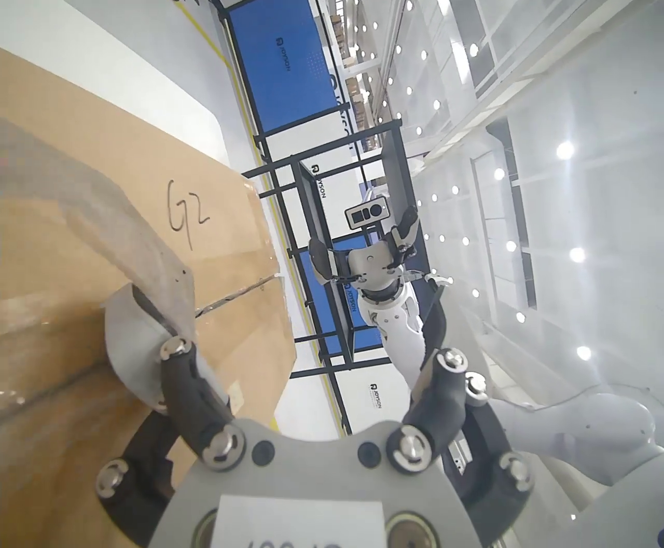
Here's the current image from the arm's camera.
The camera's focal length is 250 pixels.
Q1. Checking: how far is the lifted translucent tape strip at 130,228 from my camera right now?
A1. Around 10 cm.

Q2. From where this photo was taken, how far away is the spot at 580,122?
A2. That's 283 cm.

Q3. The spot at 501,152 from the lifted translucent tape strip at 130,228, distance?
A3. 569 cm or so.

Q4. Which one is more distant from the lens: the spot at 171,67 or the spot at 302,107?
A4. The spot at 302,107 is the farther one.

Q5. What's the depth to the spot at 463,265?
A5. 634 cm from the camera.

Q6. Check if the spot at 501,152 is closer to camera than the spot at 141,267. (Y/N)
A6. N.

